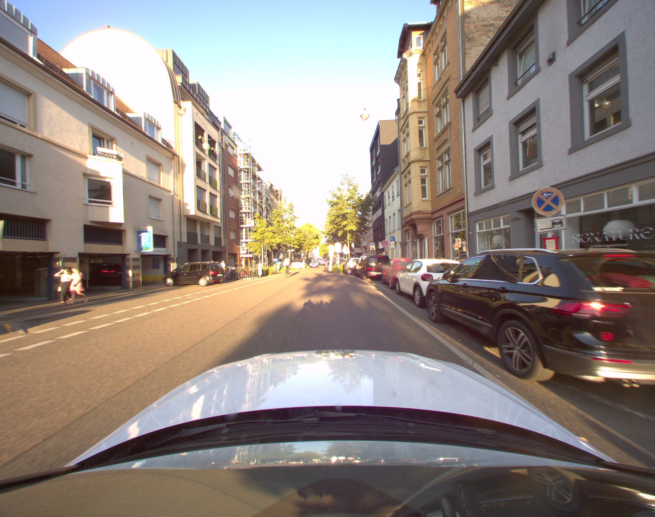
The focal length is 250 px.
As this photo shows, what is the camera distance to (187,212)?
21517 mm

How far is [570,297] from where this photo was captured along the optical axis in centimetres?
250

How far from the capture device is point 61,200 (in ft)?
38.9

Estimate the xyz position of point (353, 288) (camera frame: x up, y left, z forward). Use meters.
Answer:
(-1.56, -1.07, 12.39)

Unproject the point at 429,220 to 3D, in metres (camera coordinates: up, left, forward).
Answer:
(2.54, -6.87, 17.26)

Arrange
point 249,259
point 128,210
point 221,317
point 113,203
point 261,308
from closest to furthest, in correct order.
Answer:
1. point 221,317
2. point 261,308
3. point 113,203
4. point 128,210
5. point 249,259

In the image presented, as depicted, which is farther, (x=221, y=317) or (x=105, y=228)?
(x=105, y=228)

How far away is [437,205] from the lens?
1612 centimetres

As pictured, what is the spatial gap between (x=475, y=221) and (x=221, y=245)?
1032 inches

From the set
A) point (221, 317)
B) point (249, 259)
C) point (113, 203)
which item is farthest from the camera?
point (249, 259)

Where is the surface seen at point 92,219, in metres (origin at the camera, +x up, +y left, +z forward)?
(2.03, 12.99, 13.27)

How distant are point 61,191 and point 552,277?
18463 millimetres

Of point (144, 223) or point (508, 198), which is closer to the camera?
point (508, 198)

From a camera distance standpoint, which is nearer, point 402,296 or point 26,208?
point 402,296

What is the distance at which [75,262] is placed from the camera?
12365mm

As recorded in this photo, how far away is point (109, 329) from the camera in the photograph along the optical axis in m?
6.30

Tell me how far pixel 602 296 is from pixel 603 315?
0.65 ft

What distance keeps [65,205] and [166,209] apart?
7508 millimetres

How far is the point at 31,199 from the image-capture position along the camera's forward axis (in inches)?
420

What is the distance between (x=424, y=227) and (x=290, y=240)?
23954mm

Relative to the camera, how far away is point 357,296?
9790 mm

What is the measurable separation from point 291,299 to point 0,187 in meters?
12.3

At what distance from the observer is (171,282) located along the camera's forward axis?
17123 mm
